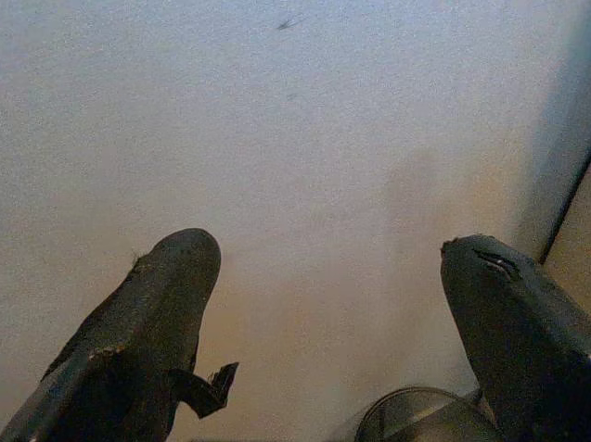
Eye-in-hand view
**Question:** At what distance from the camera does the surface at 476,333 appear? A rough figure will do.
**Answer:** The camera is separated from the surface at 476,333 by 3 inches.

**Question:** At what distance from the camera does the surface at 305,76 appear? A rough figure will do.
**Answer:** The camera is separated from the surface at 305,76 by 11 inches.

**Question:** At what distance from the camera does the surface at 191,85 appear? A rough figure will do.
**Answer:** The camera is separated from the surface at 191,85 by 10 inches.

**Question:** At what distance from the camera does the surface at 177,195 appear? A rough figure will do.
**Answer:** The camera is separated from the surface at 177,195 by 11 inches.

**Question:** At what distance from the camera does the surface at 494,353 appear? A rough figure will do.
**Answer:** The camera is separated from the surface at 494,353 by 3 inches.

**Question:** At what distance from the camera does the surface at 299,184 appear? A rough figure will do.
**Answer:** The camera is separated from the surface at 299,184 by 13 inches.

